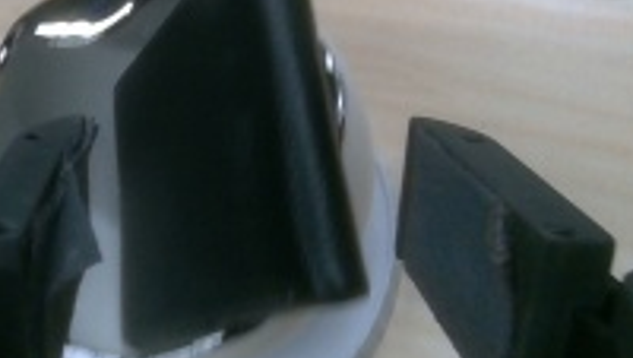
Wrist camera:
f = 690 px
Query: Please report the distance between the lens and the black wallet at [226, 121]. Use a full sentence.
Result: From where the picture was taken, the black wallet at [226, 121] is about 17.2 centimeters away.
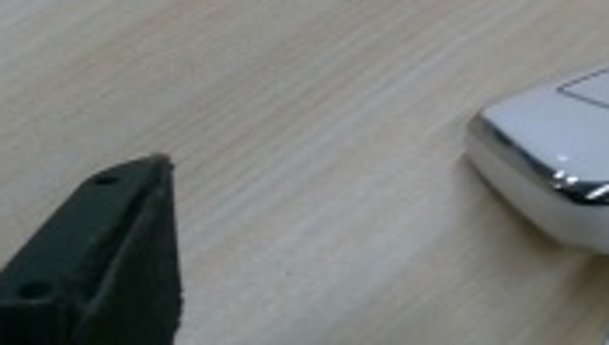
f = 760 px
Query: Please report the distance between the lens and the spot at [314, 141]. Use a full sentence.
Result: From where the picture was taken, the spot at [314, 141] is about 15.0 centimeters away.
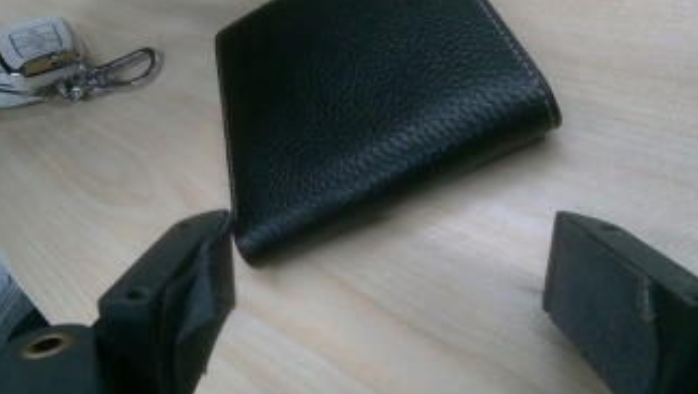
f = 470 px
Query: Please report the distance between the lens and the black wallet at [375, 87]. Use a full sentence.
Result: From where the picture was taken, the black wallet at [375, 87] is about 14.6 centimeters away.
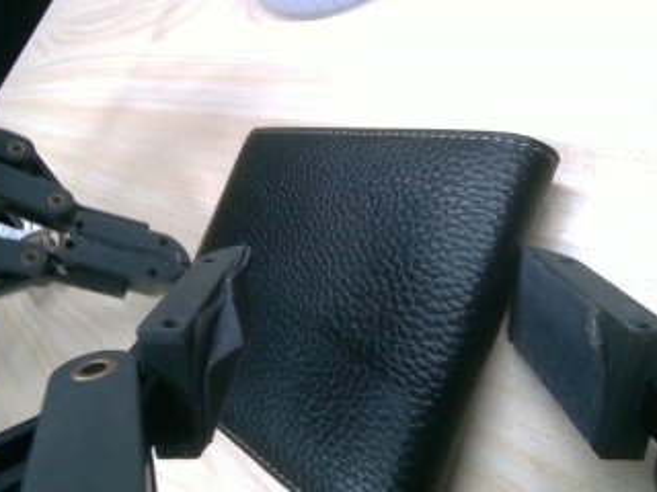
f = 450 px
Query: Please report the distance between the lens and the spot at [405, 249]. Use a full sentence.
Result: From where the picture was taken, the spot at [405, 249] is about 11.8 centimeters away.
